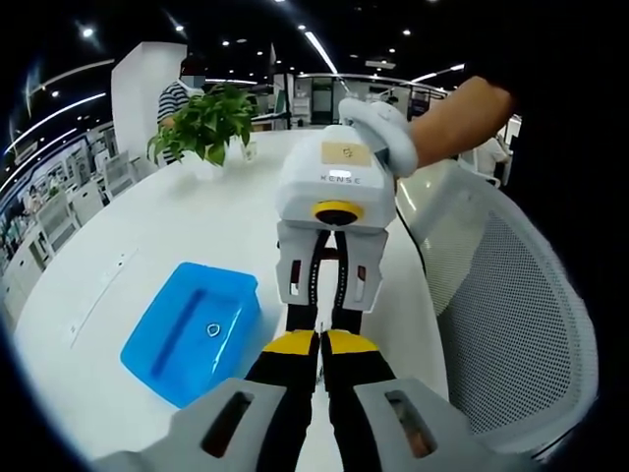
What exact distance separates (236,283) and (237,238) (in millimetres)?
158

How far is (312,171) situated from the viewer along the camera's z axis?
9.6cm

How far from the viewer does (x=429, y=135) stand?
188 mm

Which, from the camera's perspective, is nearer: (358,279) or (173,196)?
(358,279)

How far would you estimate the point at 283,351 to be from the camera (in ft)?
0.27

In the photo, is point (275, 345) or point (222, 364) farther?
point (222, 364)

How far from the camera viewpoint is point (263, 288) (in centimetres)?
27.8

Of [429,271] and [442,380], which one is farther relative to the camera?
[429,271]

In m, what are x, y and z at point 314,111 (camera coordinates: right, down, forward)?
(-0.154, -3.760, 5.419)

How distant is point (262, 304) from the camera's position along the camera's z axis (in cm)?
25.6

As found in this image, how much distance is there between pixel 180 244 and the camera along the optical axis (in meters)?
0.35

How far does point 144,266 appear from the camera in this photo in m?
0.29

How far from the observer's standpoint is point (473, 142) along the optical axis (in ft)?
0.61

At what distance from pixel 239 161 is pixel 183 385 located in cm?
85.1

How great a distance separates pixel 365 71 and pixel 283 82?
178.55 inches

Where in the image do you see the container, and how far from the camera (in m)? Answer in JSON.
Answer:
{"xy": [193, 334], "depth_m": 0.204}

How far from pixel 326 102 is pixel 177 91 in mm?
5467

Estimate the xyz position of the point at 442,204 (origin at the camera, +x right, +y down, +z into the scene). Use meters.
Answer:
(0.236, -0.063, 0.344)
